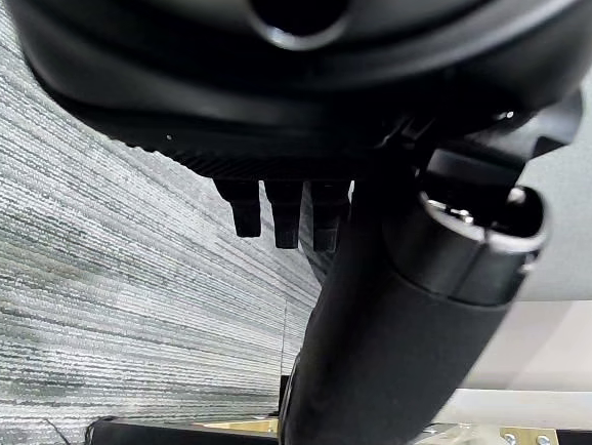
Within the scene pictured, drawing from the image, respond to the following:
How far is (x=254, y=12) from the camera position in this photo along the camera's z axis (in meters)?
0.045

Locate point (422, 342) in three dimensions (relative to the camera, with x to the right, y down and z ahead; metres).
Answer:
(0.029, 0.027, 0.068)

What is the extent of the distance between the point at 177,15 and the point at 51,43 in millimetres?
22

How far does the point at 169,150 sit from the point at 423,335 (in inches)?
2.72

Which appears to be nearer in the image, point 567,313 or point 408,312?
point 408,312

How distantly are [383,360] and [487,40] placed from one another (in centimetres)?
6.7

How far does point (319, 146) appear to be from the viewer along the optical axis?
0.061m

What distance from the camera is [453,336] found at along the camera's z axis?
0.066 metres

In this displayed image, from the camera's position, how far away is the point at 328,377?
0.273 feet

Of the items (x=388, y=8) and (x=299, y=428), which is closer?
(x=388, y=8)

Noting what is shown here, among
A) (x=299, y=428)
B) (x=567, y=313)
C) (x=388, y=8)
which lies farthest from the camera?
(x=567, y=313)

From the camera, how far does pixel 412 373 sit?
7.3 cm

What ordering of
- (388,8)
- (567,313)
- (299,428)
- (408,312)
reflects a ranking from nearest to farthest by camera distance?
1. (388,8)
2. (408,312)
3. (299,428)
4. (567,313)

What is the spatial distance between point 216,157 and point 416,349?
0.209ft

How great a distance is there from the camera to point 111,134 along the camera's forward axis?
0.065 metres

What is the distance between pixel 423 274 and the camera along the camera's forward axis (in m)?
0.061

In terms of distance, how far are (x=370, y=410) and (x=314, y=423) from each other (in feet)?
0.065

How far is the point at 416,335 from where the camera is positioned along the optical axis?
6.8 cm

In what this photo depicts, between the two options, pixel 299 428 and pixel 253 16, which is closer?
pixel 253 16

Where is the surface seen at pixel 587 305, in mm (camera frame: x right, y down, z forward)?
(786, 222, 780)

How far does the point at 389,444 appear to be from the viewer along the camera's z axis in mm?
86

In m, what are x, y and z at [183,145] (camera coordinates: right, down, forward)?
(-0.023, -0.016, 0.066)
